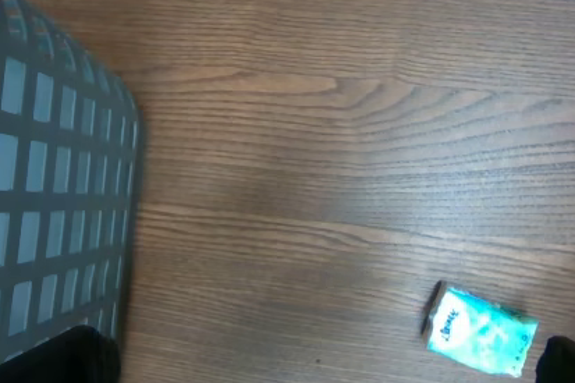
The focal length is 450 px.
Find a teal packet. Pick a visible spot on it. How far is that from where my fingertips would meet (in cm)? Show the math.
Where the fingertips would meet: pixel (319, 355), depth ≈ 9.5 cm
Teal packet: pixel (481, 333), depth ≈ 34.3 cm
Forward = object depth - fingertip depth = 34.3 - 9.5 = 24.8 cm
Right of the fingertips ≈ 12.0 cm
Down from the fingertips ≈ 7.1 cm
Straight-line distance = sqrt(forward^2 + right^2 + down^2) = sqrt(24.8^2 + 12.0^2 + 7.1^2) = 28.5 cm
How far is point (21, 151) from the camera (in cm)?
22.0
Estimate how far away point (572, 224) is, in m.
0.367
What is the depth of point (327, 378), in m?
0.379
